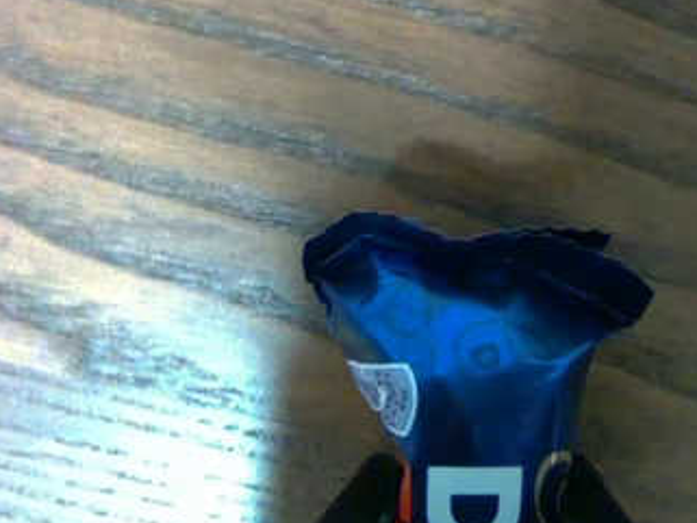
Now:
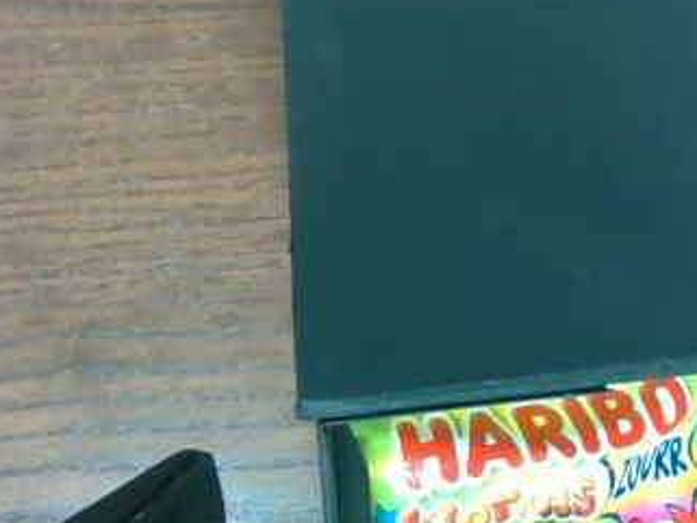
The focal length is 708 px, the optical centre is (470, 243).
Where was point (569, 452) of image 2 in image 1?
out of view
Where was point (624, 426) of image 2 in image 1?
out of view
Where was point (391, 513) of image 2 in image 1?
out of view
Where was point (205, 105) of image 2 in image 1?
out of view
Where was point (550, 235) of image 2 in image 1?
out of view
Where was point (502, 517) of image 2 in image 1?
out of view
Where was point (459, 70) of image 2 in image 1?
out of view
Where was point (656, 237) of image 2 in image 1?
out of view
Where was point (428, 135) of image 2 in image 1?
out of view
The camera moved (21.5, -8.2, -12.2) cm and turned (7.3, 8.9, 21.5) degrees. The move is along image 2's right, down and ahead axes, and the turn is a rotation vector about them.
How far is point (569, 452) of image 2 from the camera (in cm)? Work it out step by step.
Match in image 1: out of view, so can't triangulate
Depth by eye: about 23.3 cm
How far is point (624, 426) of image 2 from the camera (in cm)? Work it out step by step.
Match in image 1: out of view, so can't triangulate
Depth by eye: about 24.0 cm
